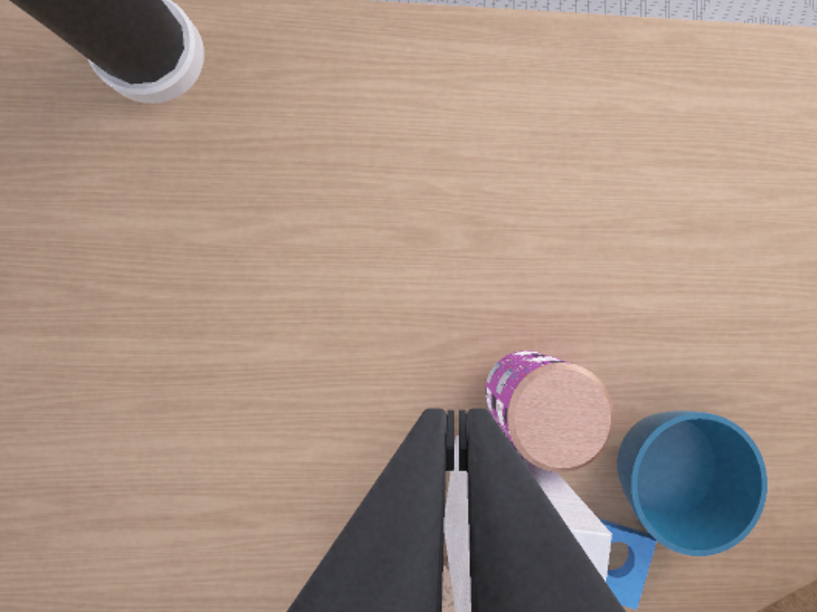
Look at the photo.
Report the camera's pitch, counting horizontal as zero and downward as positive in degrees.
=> 89°
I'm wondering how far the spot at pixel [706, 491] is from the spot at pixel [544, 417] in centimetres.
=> 22.8 centimetres
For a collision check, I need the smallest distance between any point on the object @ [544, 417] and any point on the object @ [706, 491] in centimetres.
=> 5.4 centimetres
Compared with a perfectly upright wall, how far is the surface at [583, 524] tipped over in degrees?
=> 1°
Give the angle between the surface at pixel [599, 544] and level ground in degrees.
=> 0°
